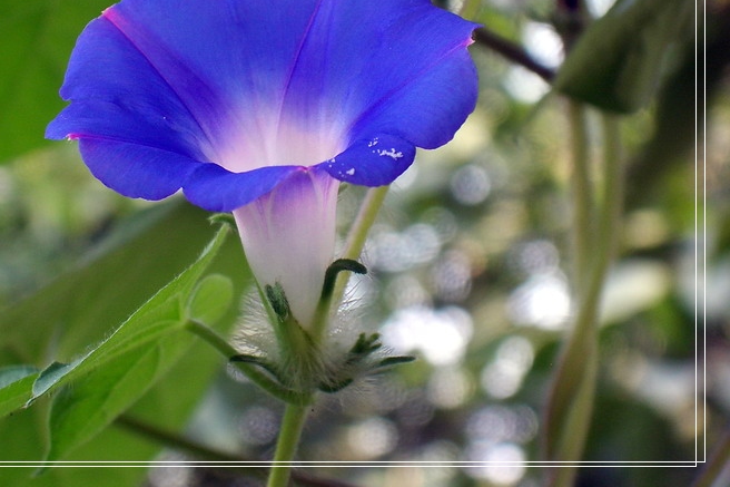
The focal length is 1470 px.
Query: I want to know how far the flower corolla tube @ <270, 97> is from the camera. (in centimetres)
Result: 16.0 cm
